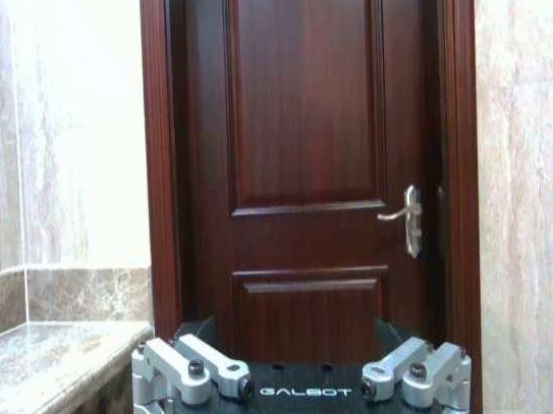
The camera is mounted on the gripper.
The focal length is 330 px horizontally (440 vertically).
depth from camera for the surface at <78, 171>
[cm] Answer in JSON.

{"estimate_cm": 90.3}

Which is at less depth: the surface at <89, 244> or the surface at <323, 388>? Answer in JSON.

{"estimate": "surface at <323, 388>"}

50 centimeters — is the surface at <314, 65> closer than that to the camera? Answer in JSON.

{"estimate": false}

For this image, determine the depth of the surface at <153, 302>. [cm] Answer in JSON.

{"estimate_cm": 86.2}

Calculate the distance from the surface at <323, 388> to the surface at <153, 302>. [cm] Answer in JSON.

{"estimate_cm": 82.2}

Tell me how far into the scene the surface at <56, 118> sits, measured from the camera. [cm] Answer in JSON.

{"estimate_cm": 91.2}

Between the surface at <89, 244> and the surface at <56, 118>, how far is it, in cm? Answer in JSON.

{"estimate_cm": 27.7}

